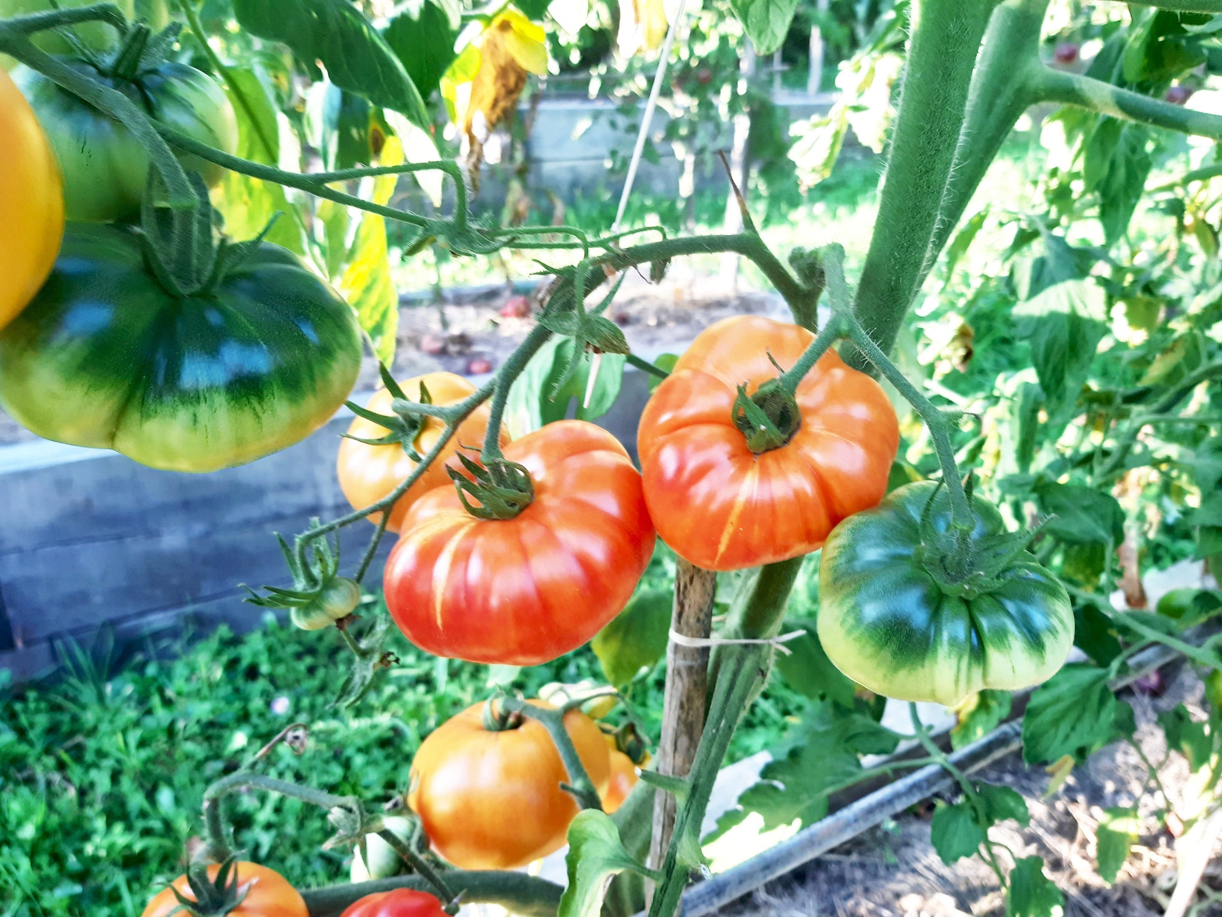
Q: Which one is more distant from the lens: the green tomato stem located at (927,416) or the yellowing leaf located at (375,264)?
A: the yellowing leaf
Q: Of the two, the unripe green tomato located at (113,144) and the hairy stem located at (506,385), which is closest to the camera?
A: the unripe green tomato
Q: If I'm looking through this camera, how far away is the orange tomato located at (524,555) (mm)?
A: around 348 millimeters
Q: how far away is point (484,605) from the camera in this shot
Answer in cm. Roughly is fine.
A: around 35 centimeters
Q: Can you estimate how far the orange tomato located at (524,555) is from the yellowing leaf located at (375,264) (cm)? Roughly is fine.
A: around 17 centimeters
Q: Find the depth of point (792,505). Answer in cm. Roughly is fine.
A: around 33 centimeters
